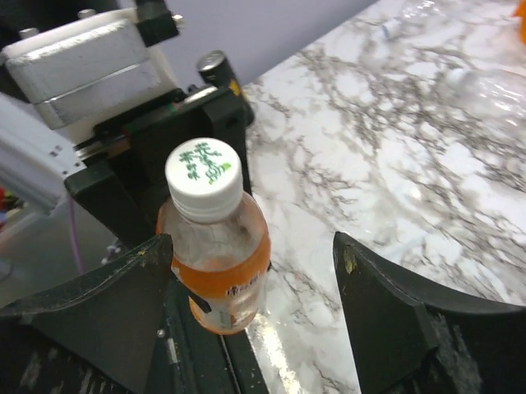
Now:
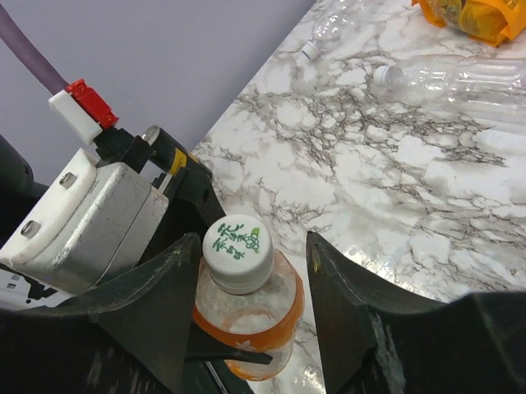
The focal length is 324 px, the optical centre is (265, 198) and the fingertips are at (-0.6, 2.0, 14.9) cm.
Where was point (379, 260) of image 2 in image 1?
[391, 245]
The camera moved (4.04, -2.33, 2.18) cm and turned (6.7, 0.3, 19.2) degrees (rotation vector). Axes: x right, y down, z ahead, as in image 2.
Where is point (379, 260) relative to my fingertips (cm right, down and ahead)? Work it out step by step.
Same point in image 1: (391, 245)
Lens distortion: small
With the camera's turn undone = (391, 245) rotated by (-6.7, -0.3, -19.2) degrees = (406, 239)
Parallax in x = 406 − 379 = 27 px
Pixels from centre = 406 − 265 = 141 px
Depth = (focal length × move right − pixels from centre × move ahead) ÷ parallax = (324 × 4.04 − 141 × 2.18) ÷ 27 = (1308.96 − 307.38) ÷ 27 = 1001.58 ÷ 27 = 37.1 cm
Right of the camera = (x − centre x) × depth ÷ focal length = (379 − 265) × 37.1 ÷ 324 = 13.1 cm
Down from the camera = (y − centre y) × depth ÷ focal length = (260 − 198) × 37.1 ÷ 324 = 7.1 cm
From the fingertips = (right, down, depth) − fingertips = (13.1, 7.1, 37.1) − (-0.6, 2.0, 14.9) = (13.7, 5.1, 22.2) cm
Is that point where the fingertips would close? no
